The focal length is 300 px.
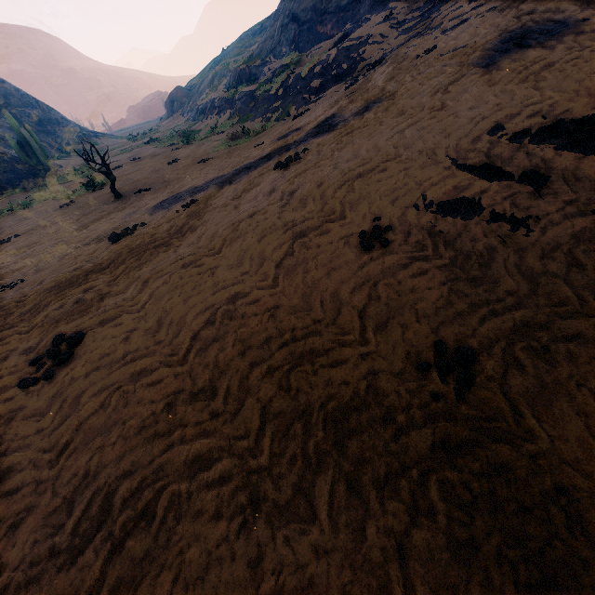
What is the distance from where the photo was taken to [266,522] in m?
2.03

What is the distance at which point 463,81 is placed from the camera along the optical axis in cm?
534

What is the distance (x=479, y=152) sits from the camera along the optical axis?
4035 millimetres

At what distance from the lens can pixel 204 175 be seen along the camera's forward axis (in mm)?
9625

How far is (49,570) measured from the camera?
2.11 m

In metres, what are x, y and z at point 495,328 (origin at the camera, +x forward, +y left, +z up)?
(2.75, -1.83, -0.29)

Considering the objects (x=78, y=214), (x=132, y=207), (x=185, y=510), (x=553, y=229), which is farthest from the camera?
(x=78, y=214)

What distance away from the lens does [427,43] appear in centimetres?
778

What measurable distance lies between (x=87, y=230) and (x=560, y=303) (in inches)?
401

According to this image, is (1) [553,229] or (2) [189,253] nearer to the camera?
(1) [553,229]

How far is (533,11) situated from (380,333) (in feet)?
24.7

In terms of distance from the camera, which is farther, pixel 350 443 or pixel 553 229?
pixel 553 229

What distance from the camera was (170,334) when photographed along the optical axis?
3.71 meters

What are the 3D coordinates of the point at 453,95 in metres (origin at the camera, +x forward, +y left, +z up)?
(5.22, -2.73, 3.55)

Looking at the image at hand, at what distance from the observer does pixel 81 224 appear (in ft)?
29.6

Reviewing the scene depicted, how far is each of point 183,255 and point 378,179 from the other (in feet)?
11.0

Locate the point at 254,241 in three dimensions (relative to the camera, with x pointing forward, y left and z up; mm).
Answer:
(4566, 664, 863)

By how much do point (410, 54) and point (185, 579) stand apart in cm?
1099

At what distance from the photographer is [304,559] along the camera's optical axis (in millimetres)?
1831

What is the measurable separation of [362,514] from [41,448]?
10.2 feet

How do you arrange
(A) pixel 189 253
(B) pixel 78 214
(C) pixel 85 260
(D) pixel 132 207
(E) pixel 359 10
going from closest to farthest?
(A) pixel 189 253
(C) pixel 85 260
(D) pixel 132 207
(B) pixel 78 214
(E) pixel 359 10

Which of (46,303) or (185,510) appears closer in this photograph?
(185,510)

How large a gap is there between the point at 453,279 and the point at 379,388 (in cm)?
153
